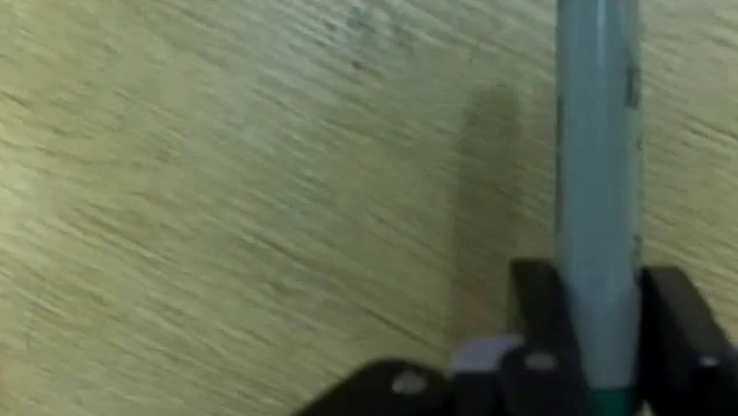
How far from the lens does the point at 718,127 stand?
23.2 centimetres

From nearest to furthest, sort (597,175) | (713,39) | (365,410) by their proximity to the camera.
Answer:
(365,410) → (597,175) → (713,39)

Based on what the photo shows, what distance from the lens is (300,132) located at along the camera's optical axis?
239 millimetres

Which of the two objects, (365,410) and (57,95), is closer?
(365,410)

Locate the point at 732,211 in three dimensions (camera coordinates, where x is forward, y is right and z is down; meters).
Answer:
(0.232, 0.093, 0.001)

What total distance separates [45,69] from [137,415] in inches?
3.62

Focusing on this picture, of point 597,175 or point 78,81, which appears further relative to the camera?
point 78,81

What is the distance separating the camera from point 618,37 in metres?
0.17

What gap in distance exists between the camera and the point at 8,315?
243mm

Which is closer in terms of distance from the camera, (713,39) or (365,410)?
(365,410)

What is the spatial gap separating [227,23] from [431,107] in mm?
56

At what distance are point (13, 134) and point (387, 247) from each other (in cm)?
10.1

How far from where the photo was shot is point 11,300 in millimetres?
243

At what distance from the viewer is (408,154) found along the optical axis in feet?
0.78

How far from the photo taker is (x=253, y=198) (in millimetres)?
239

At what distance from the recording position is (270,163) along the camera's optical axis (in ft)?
0.78

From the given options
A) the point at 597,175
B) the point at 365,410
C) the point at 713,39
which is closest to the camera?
the point at 365,410

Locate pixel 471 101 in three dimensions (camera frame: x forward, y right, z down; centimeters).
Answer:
(23.6, 2.6, -2.7)

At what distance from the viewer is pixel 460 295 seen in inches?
9.29

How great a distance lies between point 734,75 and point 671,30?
0.02 metres

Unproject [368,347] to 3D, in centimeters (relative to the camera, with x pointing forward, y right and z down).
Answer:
(23.7, 0.0, 3.6)

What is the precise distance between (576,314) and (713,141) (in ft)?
0.32

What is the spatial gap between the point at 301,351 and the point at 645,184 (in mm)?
98
